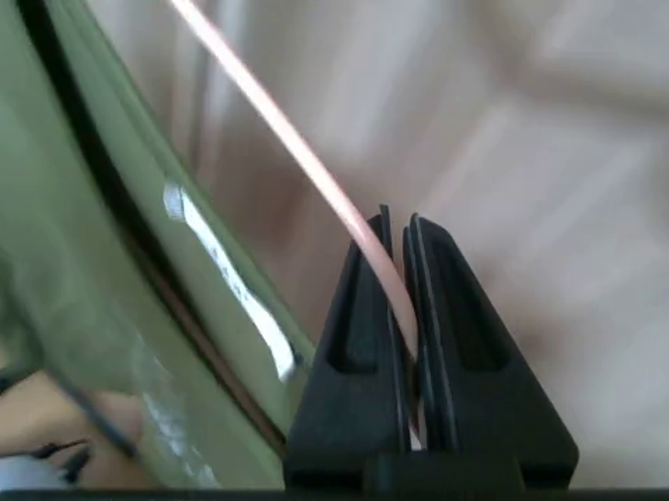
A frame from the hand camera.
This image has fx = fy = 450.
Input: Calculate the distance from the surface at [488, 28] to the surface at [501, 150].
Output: 10.3 cm.
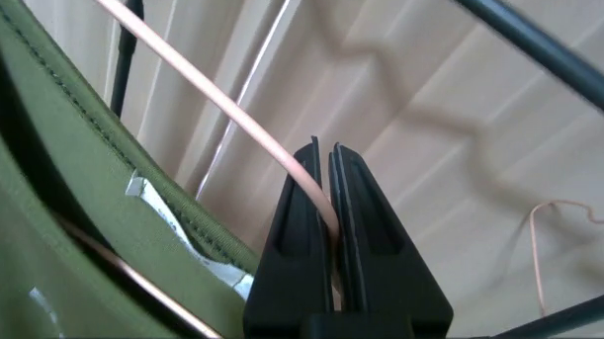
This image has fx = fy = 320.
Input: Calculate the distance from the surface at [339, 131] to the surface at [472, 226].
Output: 29.3 cm.
